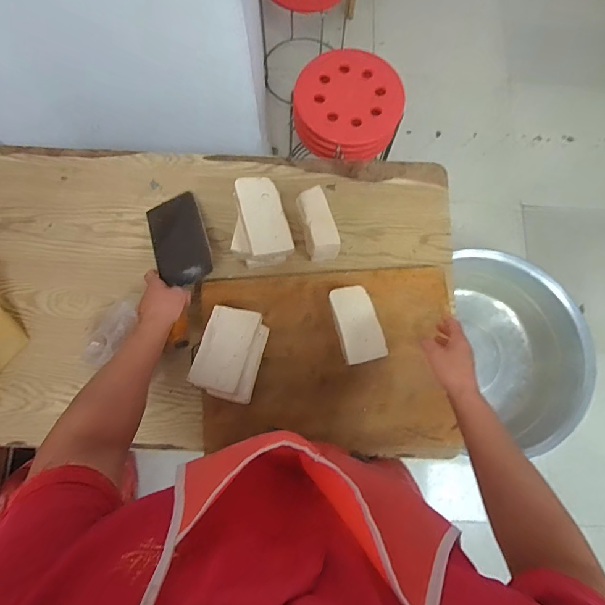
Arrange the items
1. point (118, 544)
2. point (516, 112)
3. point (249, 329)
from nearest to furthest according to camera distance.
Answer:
point (118, 544) < point (249, 329) < point (516, 112)

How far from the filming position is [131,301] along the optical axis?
78.6 centimetres

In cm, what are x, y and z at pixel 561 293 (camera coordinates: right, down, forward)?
(63.8, -2.2, 97.9)

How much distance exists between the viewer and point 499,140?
1.683 metres

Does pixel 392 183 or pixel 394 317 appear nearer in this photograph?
pixel 394 317

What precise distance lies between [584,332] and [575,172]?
1024 mm

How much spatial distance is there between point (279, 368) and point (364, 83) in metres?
0.853

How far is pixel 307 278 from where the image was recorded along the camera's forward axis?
0.759m

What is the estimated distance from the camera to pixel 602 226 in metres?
1.544

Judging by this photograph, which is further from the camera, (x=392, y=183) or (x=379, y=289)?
(x=392, y=183)

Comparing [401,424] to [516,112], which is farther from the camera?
[516,112]

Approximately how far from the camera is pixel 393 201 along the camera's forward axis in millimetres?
812

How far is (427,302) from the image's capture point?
0.732 metres

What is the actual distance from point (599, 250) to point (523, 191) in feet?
1.209

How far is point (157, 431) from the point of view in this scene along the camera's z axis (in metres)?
0.704

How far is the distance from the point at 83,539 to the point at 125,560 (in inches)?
1.37

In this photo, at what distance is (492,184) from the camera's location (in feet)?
5.529

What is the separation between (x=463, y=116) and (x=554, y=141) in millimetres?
394

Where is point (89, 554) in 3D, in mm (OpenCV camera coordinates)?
(-140, 165, 261)

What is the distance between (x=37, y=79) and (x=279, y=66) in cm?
93.5

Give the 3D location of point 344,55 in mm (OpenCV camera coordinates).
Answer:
(117, -687, 1104)

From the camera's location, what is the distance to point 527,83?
6.177 ft

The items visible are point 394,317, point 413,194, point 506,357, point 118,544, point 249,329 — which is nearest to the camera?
point 118,544
